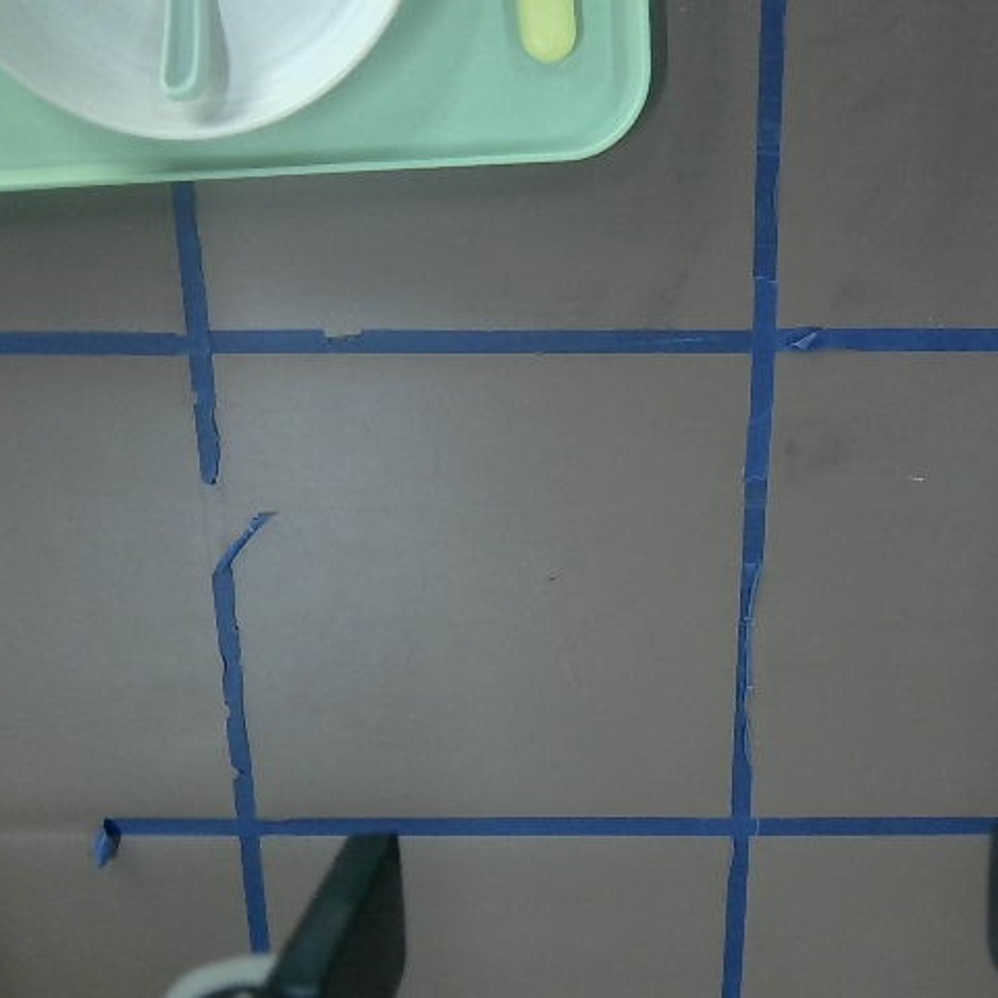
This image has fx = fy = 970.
Question: In tool terms, how much left/right and up/down until the tool tip points at the round off-white plate at (88, 53)? I need it in cm.
Answer: left 22.5; up 21.3

Question: Estimate the left/right move needed to align the gripper with the smooth mint-green tray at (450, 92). I need it in cm.
Answer: left 8.1

Question: If we only count the gripper's forward direction, how far is the smooth mint-green tray from the fingertips? I need it in cm. Number only.
Answer: 24.8

Question: Would a 19 cm advance of the TCP along its approach vector fall short of the round off-white plate at (88, 53)? Yes or no?
Answer: Yes

